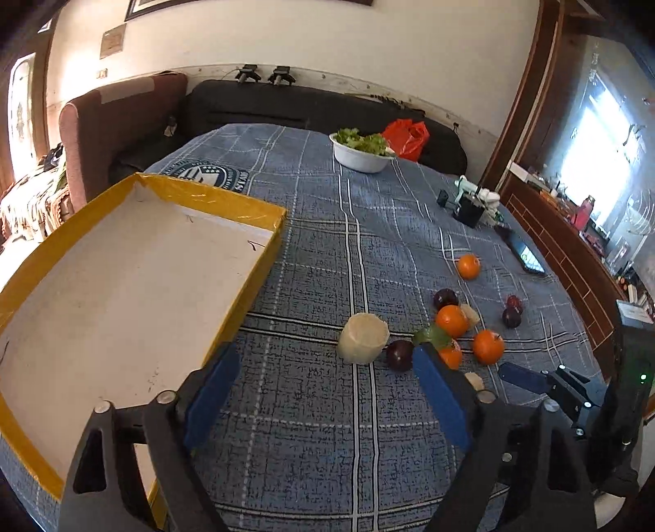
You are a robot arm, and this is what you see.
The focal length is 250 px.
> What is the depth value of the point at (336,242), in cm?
30.4
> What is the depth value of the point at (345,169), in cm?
48.2
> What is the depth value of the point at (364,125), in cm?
126.3
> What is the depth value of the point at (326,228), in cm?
31.6
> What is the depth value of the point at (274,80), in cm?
118.7
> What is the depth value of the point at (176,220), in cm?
25.6
